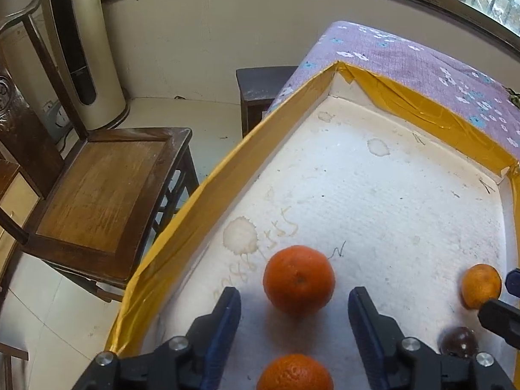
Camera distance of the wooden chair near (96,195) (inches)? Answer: About 19.3 inches.
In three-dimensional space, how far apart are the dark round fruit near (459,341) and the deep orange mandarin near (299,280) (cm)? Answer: About 10.2 centimetres.
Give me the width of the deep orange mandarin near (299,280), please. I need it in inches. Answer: About 1.3 inches.
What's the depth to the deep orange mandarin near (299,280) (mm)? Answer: About 116 millimetres.
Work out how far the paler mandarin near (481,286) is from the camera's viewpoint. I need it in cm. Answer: About 13.3 centimetres.
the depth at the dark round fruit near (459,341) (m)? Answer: About 0.117 metres.
